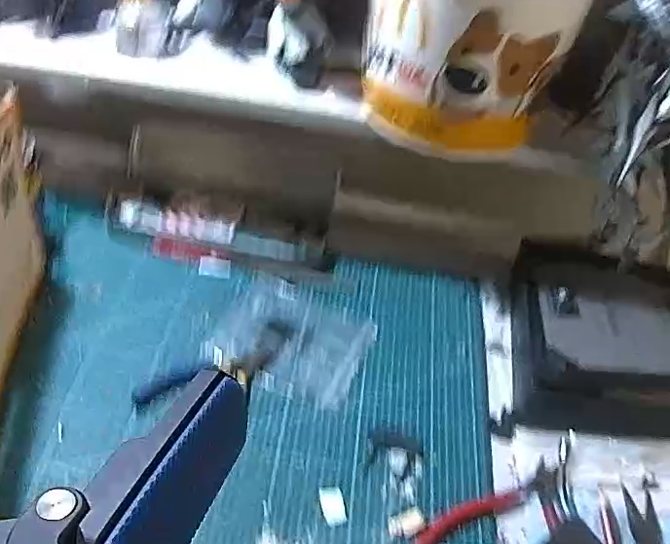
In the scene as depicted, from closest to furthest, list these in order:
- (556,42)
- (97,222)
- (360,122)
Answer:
(556,42) → (360,122) → (97,222)

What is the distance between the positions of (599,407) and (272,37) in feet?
1.171

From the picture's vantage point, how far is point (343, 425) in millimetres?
393

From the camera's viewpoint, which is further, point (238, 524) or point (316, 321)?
point (316, 321)

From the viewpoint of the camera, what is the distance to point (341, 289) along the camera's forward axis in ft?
1.597

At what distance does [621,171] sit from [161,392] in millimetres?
331

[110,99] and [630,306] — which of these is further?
[110,99]

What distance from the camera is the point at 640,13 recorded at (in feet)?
1.055

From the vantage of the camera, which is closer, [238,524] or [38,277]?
[238,524]

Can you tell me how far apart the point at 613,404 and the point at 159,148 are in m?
0.436

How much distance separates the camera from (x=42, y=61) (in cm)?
42.8

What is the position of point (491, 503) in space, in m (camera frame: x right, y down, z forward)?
(0.090, 0.147, 0.348)

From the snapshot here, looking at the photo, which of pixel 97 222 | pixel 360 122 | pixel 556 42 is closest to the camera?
pixel 556 42

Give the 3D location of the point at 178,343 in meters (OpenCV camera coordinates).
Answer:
(-0.116, 0.052, 0.428)

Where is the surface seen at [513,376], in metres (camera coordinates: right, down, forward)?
(0.129, 0.079, 0.428)

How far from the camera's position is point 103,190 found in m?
0.537

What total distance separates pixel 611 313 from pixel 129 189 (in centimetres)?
42.9

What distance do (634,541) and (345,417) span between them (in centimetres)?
20.8

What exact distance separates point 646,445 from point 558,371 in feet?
0.312

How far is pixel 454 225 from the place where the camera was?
0.535 m

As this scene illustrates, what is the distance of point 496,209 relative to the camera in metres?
0.536

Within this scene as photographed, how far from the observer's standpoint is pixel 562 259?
480 mm

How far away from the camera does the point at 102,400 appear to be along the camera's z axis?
15.10 inches
